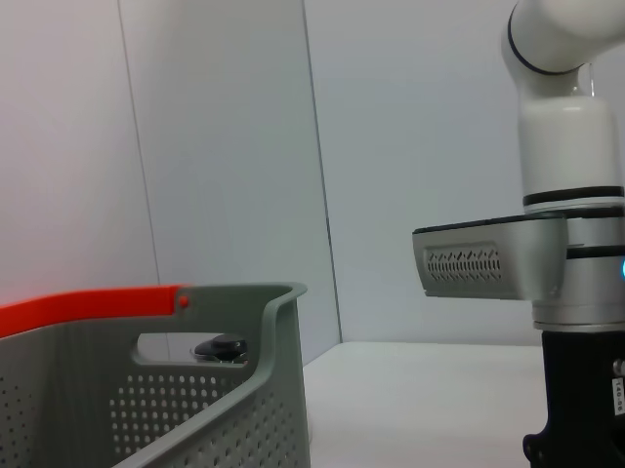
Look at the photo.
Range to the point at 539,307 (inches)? about 12.8 in
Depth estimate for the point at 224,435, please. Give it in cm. about 30.3 cm
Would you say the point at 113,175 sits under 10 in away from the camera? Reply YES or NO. NO
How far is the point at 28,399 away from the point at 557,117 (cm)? about 43.1 cm
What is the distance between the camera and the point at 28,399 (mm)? about 474 mm
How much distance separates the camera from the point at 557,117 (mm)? about 333 mm
